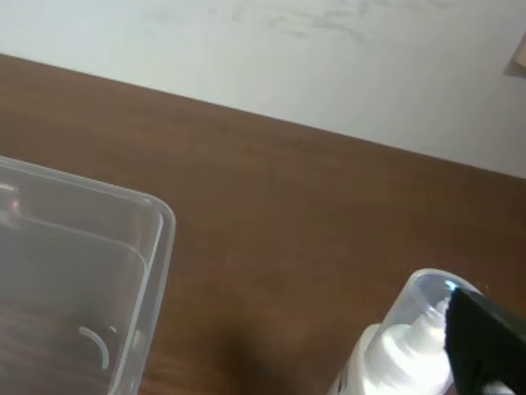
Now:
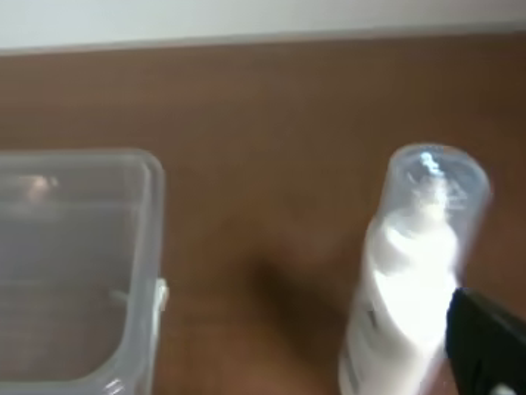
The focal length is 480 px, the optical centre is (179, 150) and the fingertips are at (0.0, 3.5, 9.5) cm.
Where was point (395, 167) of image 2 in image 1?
[413, 285]
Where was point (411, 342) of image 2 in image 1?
out of view
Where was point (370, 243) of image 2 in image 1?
[363, 350]
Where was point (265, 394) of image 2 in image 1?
out of view
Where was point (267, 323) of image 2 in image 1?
out of view
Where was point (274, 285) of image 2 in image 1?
[243, 362]
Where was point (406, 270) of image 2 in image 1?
[398, 386]
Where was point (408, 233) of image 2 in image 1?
[408, 350]
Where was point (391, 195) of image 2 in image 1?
[400, 309]
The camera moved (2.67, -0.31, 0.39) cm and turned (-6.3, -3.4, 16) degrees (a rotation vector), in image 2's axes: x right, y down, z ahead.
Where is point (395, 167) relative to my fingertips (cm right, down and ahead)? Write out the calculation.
Same point in image 1: (413, 285)
Lens distortion: small
Without the rotation = (413, 285) rotated by (6.3, 3.4, -16) degrees = (466, 160)
Shift in x = 466 - 395 = 71 px
Pixels from centre = 466 - 179 = 287 px
Depth = (focal length * move right - pixels from centre * move ahead) / shift = (480 * 2.67 - 287 * 0.39) / 71 = (1281.6 - 111.93) / 71 = 1169.67 / 71 = 16.5 cm
Right of the camera = (x - centre x) * depth / focal length = (395 - 179) * 16.5 / 480 = 7.4 cm
Down from the camera = (y - centre y) * depth / focal length = (167 - 150) * 16.5 / 480 = 0.6 cm
Offset = (right, down, depth) - fingertips = (7.4, 0.6, 16.5) - (0.0, 3.5, 9.5) = (7.4, -2.9, 7.0) cm
Would closing now pinch that exact spot? no
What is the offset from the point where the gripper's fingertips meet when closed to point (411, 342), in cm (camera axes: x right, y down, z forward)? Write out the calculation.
Same point in image 1: out of view, so can't triangulate
Estimated depth: about 17.1 cm
Right of the camera = (x - centre x) * depth / focal length = (411 - 179) * 17.1 / 480 = 8.3 cm
Down from the camera = (y - centre y) * depth / focal length = (342 - 150) * 17.1 / 480 = 6.8 cm
Offset = (right, down, depth) - fingertips = (8.3, 6.8, 17.1) - (0.0, 3.5, 9.5) = (8.3, 3.3, 7.6) cm
Would closing now pinch that exact spot? no
